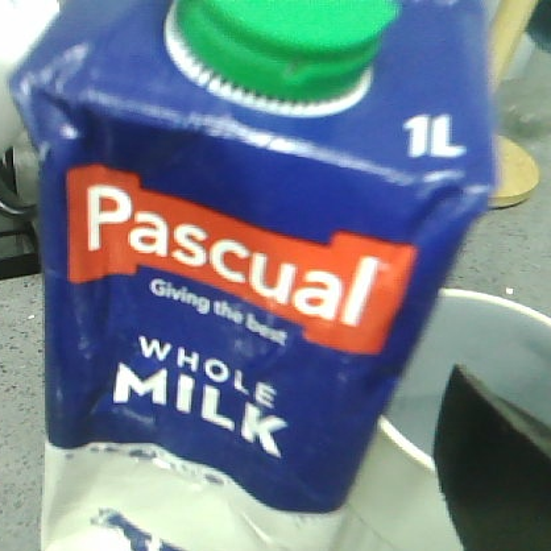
If the picture stays fixed, which way must the frame move to put the cup near [401, 541] in the centre, right or left?

right

If a plan requires the cup near [401, 541] to be left of the gripper in the camera view, is that requirement met?

no

